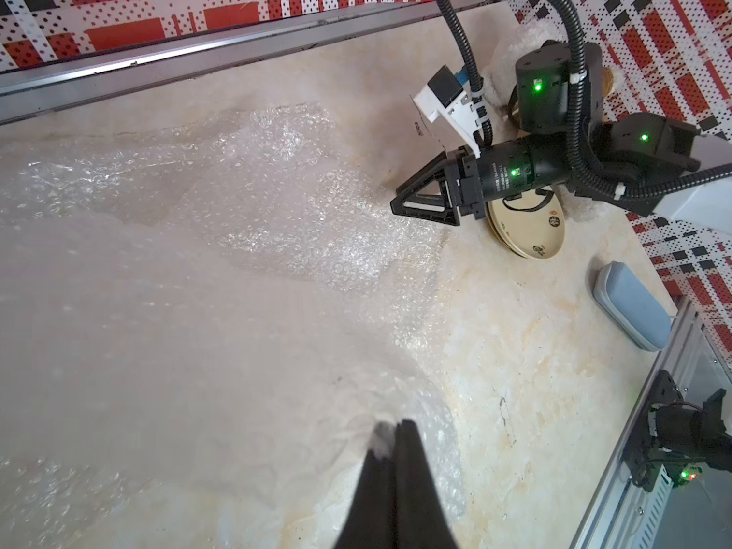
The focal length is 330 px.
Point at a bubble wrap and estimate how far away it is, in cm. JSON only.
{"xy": [103, 239], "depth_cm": 28.3}
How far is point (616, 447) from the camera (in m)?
0.51
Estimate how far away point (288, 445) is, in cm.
31.0
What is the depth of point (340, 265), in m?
0.37
